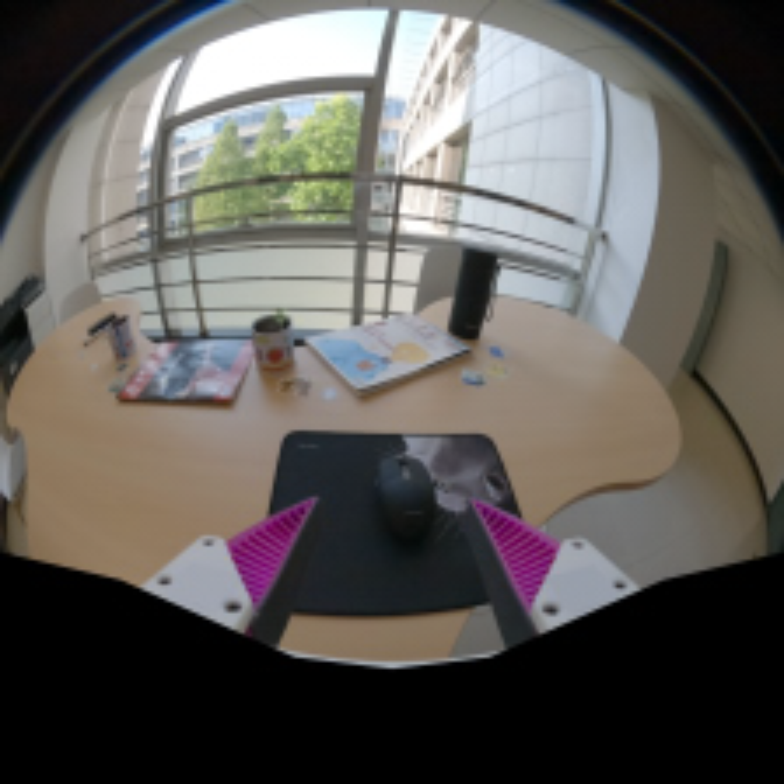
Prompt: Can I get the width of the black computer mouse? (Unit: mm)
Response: ~51 millimeters

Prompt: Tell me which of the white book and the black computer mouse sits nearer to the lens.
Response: The black computer mouse

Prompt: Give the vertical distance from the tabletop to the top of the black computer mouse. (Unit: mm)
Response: ~45 millimeters

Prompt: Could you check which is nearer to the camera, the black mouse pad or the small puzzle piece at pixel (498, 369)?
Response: The black mouse pad

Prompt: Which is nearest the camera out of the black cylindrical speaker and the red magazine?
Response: The red magazine

